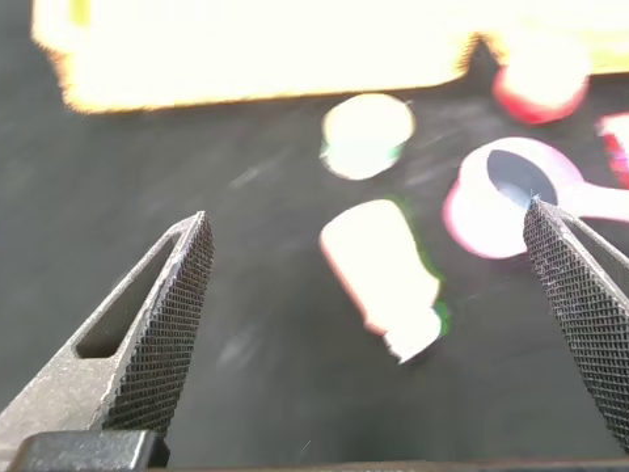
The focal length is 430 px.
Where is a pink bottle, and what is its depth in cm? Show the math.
Position in the image: (379, 273)
Edge pixels: (348, 210), (429, 345)
Size in pixels = sqrt((429 - 348)^2 + (345 - 210)^2) = 157 px
Real size: about 11.4 cm
Distance from the camera = focal length * real size / size in pixels = 430 * 11.4 / 157 = 31.2 cm
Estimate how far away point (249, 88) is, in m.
0.410
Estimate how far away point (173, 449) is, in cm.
24.9
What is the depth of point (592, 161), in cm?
43.4
